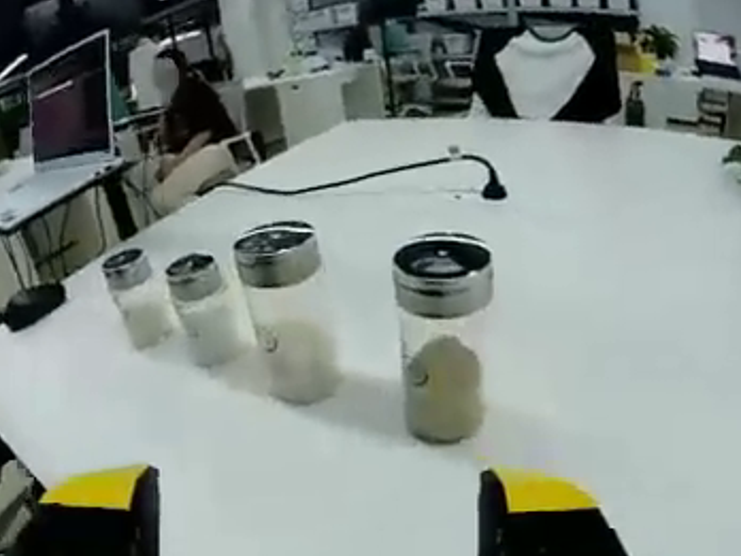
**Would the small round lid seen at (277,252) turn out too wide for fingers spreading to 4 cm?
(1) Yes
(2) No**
(1) Yes

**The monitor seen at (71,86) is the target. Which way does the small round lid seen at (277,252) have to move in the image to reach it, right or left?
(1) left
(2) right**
(1) left

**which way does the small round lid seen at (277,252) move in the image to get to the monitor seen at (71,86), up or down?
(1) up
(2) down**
(1) up

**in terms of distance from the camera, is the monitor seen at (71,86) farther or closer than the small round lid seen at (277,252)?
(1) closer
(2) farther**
(2) farther

